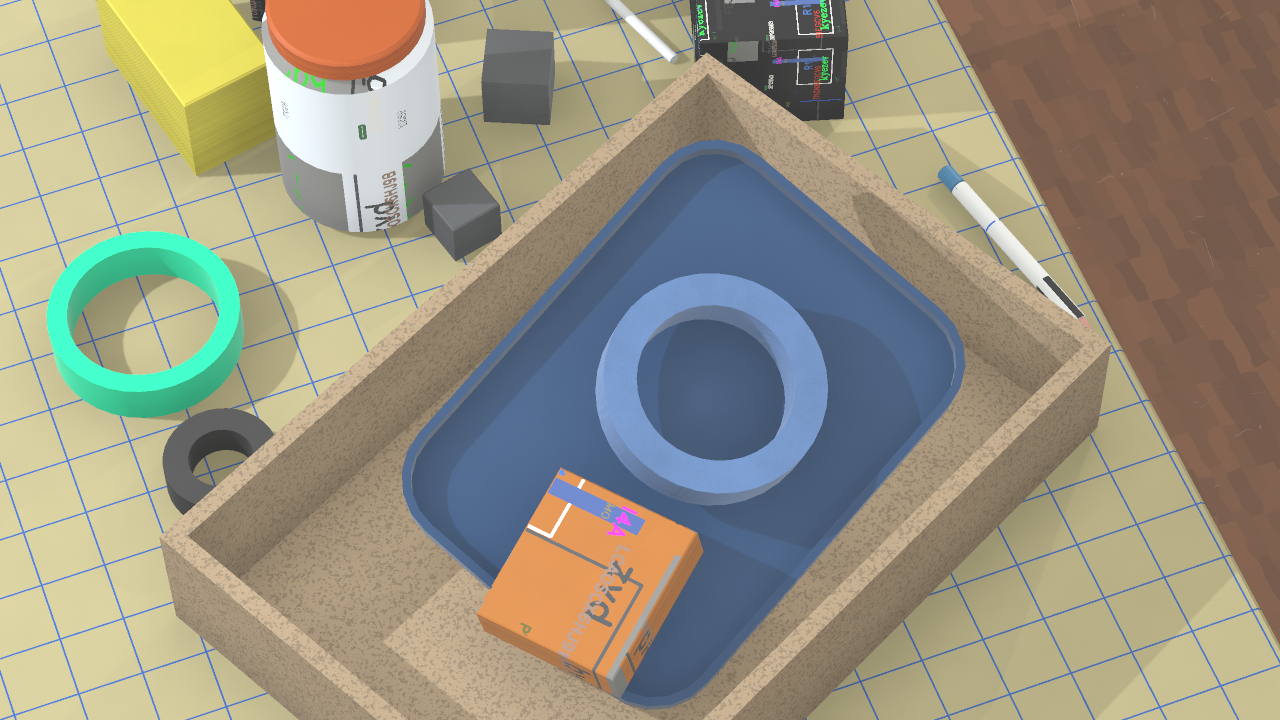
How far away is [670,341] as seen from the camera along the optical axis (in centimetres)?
191.2

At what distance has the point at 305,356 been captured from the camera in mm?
1993

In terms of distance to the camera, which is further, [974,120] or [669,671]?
[974,120]

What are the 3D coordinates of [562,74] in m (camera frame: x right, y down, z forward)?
(-0.041, -0.150, 2.087)

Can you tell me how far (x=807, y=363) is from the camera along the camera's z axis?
6.184ft

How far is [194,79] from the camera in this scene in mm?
2010

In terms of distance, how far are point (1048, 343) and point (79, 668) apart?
490mm

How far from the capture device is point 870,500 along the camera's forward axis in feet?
6.369

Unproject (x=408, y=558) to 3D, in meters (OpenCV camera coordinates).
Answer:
(-0.112, 0.096, 1.925)

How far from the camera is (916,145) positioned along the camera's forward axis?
2060 millimetres

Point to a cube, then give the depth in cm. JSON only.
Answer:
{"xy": [518, 76], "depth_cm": 204.3}

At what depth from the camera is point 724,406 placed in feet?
6.253

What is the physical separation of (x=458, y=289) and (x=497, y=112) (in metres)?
0.169

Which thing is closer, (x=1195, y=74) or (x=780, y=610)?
(x=780, y=610)

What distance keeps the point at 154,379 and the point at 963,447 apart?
1.308 ft

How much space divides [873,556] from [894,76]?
1.123 ft

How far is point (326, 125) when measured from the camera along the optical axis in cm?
195.1

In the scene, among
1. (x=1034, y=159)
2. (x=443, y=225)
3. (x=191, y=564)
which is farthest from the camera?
(x=1034, y=159)
